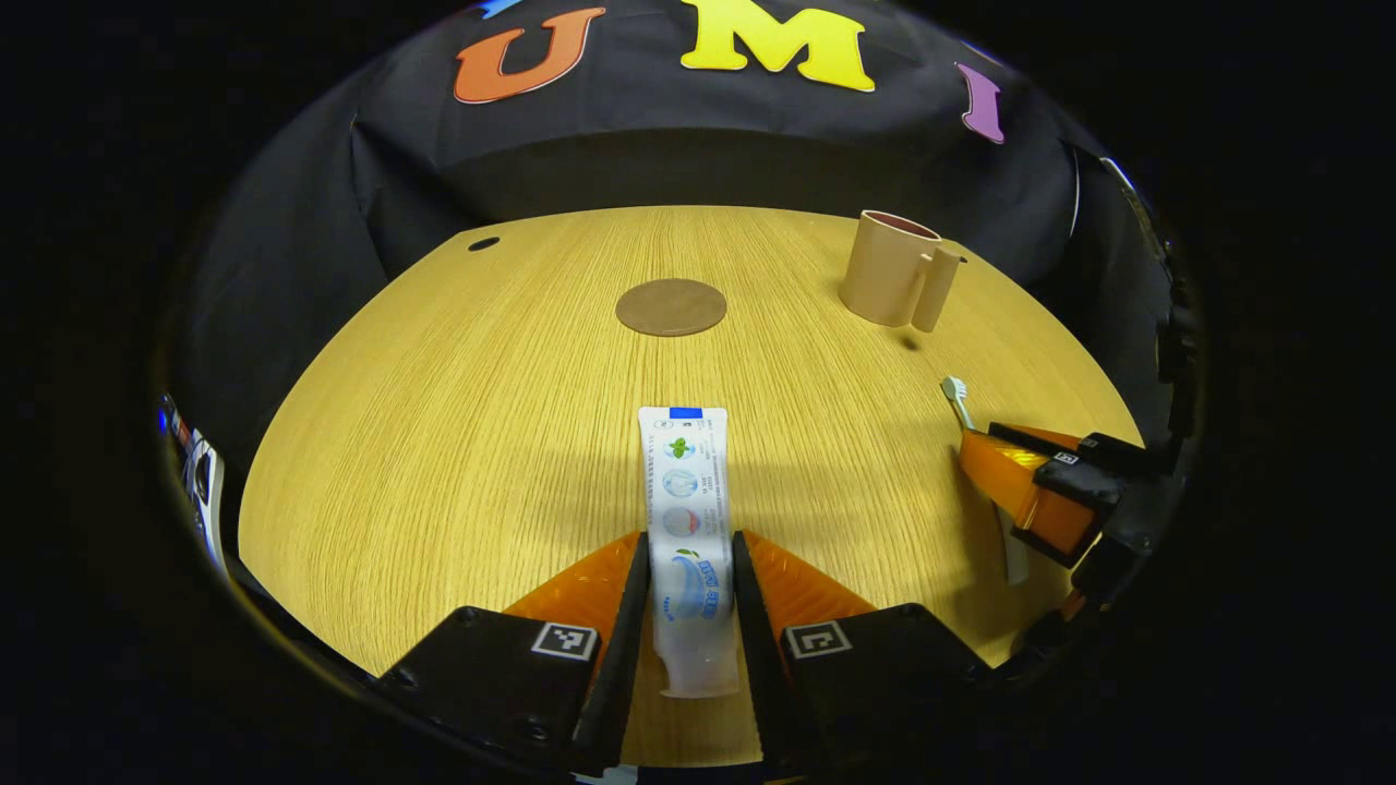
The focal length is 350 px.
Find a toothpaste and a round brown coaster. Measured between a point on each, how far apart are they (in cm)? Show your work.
Toothpaste: at (687, 522), depth ≈ 12.8 cm
Round brown coaster: at (672, 306), depth ≈ 28.3 cm
Offset in the image plane ≈ 14.5 cm
Depth offset = 28.3 - 12.8 = 15.5 cm
Total distance = sqrt(offset in the image plane^2 + depth offset^2) = sqrt(14.5^2 + 15.5^2) = 21.2 cm
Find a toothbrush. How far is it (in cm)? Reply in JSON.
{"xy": [957, 401], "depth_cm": 20.8}
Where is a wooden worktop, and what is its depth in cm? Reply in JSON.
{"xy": [459, 436], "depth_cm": 19.0}
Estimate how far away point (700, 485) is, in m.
0.14
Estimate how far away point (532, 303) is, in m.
0.29
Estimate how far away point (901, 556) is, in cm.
14.3
